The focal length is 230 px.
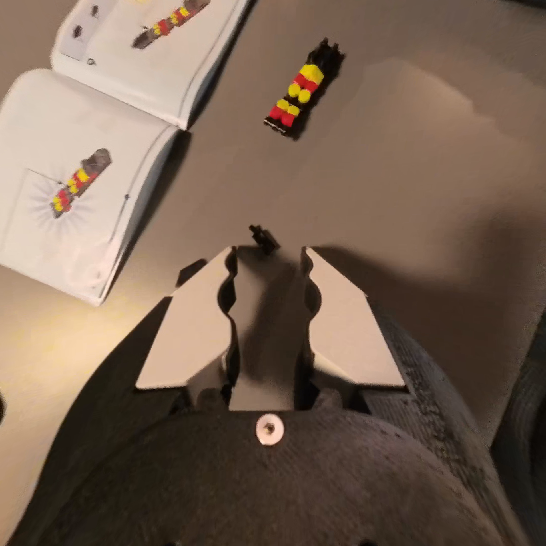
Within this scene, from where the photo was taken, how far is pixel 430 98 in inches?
6.65

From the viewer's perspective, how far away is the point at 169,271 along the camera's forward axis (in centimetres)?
15.5

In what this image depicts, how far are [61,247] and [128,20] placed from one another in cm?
16.5

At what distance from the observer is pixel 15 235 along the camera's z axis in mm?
149

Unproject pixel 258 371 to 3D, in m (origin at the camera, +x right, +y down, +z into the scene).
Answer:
(-0.010, 0.065, 0.151)

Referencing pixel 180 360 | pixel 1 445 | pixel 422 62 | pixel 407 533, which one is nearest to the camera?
pixel 407 533

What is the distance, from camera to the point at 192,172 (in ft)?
0.527

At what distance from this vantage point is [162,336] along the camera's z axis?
0.249ft

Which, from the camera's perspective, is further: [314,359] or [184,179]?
[184,179]

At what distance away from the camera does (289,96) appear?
159mm

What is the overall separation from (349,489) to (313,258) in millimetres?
92

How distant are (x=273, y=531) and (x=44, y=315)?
0.188 m

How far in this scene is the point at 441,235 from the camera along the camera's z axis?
0.162 meters

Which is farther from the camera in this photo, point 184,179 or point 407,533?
point 184,179

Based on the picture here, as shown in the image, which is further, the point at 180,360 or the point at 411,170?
the point at 411,170

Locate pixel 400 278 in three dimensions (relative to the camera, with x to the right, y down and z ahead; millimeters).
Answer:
(88, 4, 159)

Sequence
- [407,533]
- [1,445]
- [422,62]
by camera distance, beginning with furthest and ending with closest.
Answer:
[422,62], [1,445], [407,533]

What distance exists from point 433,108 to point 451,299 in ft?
0.456

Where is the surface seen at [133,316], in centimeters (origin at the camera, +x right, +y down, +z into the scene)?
(-9.2, 2.9, 15.2)

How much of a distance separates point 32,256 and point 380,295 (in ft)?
0.761

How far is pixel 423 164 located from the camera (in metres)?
0.165

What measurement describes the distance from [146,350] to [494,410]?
0.701 feet

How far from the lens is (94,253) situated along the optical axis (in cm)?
14.9
